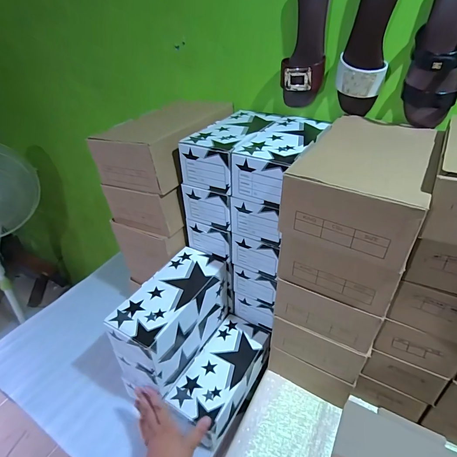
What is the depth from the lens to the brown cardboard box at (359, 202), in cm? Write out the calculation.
Opposite edges: (283, 177), (430, 202)
Physical size across the view ≈ 26.4 cm
Apparent size = sqrt((430 - 283)^2 + (202 - 177)^2) = 149 px
Focal length ≈ 300 px
Distance from the camera = focal length * physical size / apparent size = 300 * 26.4 / 149 = 53.2 cm
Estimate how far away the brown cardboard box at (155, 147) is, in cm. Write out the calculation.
Opposite edges: (96, 168), (232, 112)
Physical size across the view ≈ 36.6 cm
Apparent size = sqrt((232 - 96)^2 + (168 - 112)^2) = 147 px
Distance from the camera = focal length * physical size / apparent size = 300 * 36.6 / 147 = 74.7 cm
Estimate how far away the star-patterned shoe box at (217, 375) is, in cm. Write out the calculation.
Opposite edges: (269, 334), (201, 444)
Physical size across the view ≈ 31.1 cm
Apparent size = sqrt((269 - 201)^2 + (444 - 334)^2) = 129 px
Distance from the camera = focal length * physical size / apparent size = 300 * 31.1 / 129 = 72.3 cm
